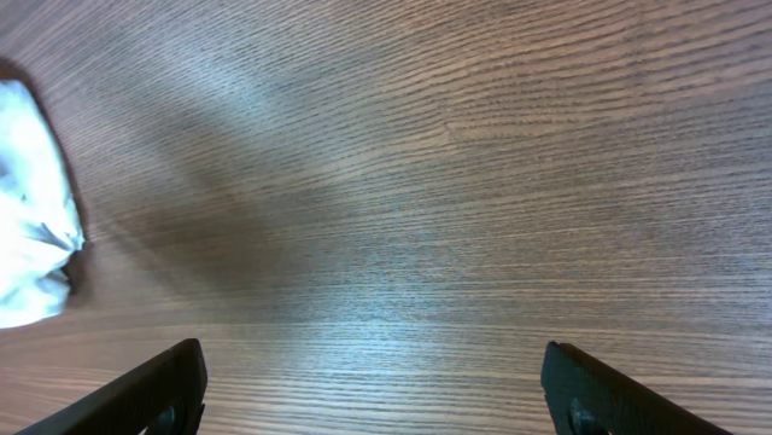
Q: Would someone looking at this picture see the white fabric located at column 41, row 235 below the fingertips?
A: No.
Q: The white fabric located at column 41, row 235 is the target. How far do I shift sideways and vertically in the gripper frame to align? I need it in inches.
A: Shift 11.4 in left and 3.1 in down.
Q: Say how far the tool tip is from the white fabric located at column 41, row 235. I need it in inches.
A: Distance is 14.6 in.
